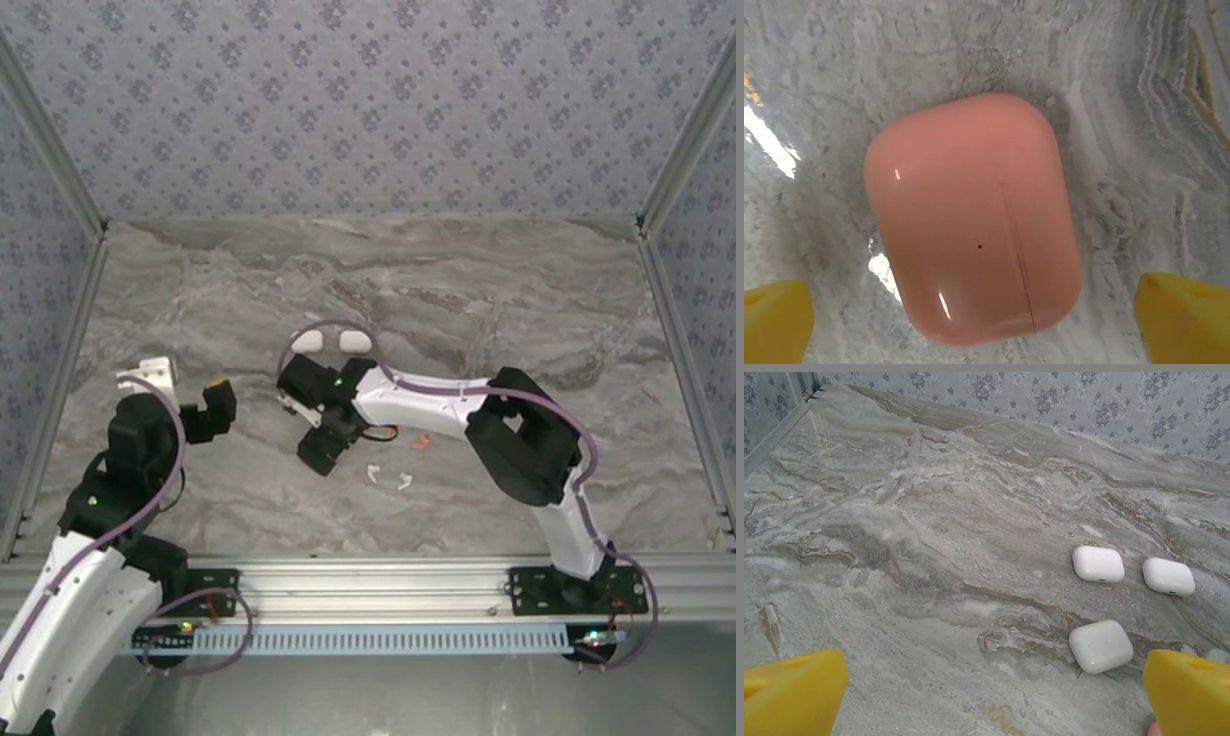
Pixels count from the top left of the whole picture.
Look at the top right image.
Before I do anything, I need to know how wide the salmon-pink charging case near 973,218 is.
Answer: 4.3 cm
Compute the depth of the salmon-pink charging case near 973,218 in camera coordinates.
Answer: 8.1 cm
